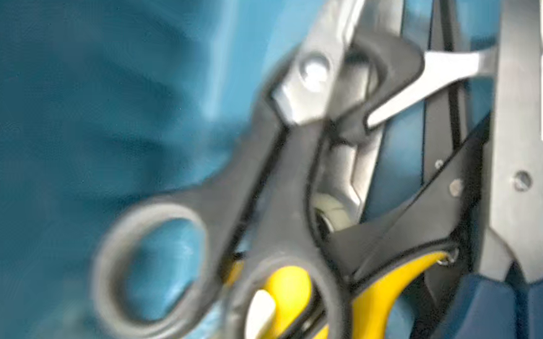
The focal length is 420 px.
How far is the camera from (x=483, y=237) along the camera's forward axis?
0.287ft

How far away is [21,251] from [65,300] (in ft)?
0.063

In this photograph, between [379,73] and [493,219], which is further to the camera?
[379,73]

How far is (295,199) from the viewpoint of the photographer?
0.106m

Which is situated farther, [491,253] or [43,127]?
[43,127]

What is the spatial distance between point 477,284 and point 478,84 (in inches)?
2.47

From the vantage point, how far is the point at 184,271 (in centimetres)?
15.2

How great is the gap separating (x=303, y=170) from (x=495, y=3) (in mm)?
76

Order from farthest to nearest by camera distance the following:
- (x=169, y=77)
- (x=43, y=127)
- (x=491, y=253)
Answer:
(x=169, y=77) > (x=43, y=127) > (x=491, y=253)

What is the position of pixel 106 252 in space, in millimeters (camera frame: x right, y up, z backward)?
(-41, -21, -124)

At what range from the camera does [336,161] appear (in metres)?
0.128

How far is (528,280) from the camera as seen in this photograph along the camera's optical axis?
8.1 cm

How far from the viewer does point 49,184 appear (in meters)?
0.112

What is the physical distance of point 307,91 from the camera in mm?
114

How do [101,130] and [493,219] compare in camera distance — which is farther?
[101,130]

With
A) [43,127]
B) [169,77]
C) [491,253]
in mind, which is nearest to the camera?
[491,253]

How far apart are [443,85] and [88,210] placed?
3.97 inches

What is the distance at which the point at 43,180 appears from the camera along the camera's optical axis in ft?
0.363

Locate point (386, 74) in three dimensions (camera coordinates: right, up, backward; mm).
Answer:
(32, 25, -114)

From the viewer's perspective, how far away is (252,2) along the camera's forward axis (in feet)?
0.476

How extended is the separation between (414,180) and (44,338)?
0.347 ft

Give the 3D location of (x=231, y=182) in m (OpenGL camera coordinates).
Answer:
(-0.009, -0.003, -0.114)
